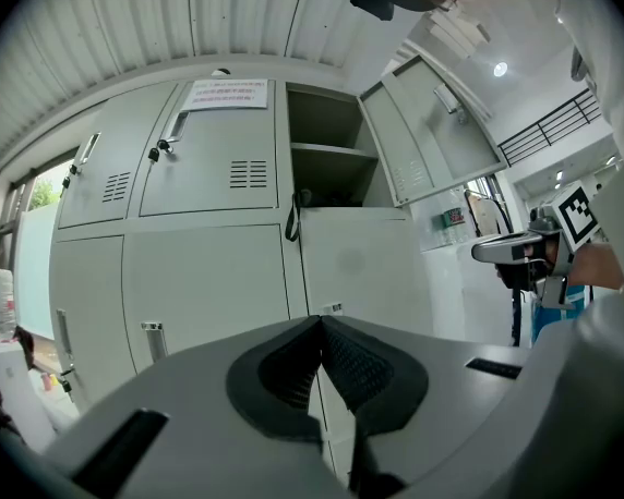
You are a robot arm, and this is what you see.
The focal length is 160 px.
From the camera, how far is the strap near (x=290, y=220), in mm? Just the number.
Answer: 277
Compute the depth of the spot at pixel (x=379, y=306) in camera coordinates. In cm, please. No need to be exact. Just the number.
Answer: 30
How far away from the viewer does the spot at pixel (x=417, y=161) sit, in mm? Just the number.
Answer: 309
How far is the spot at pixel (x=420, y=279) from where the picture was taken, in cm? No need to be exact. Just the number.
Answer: 34
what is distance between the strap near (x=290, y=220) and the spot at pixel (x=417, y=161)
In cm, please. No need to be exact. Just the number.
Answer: 32
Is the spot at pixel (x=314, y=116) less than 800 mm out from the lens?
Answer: yes
